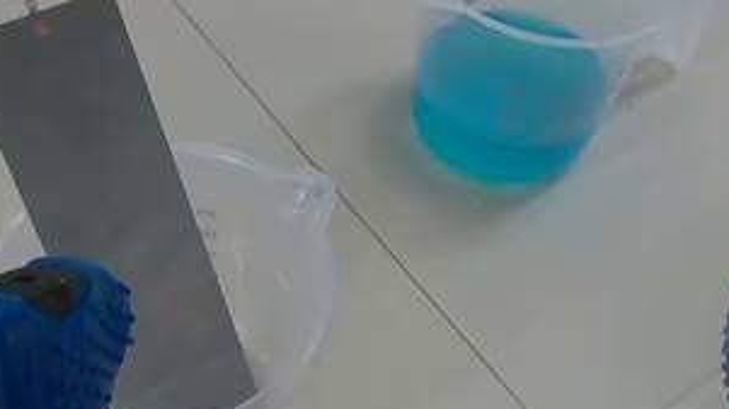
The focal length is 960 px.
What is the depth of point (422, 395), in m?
0.333
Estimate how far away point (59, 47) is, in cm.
25.5
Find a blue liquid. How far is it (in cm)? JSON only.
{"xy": [507, 107], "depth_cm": 34.2}
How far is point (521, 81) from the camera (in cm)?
33.0
